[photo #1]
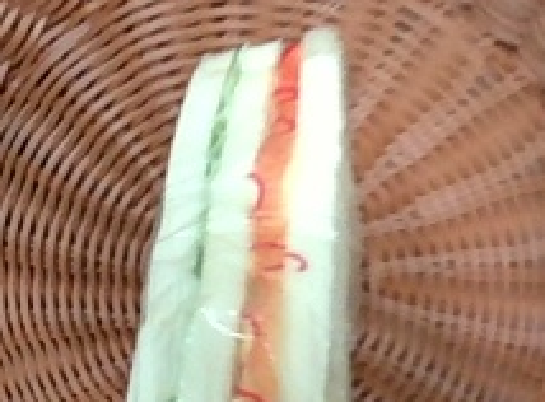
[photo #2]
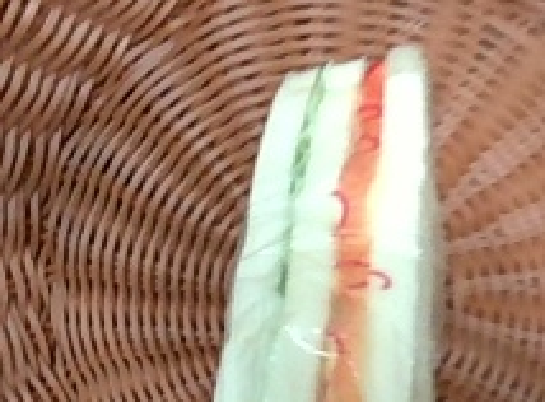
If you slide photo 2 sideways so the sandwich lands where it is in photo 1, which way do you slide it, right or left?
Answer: Left
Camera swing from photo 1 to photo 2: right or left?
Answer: Left
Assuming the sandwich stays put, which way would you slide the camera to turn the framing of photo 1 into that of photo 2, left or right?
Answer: Left
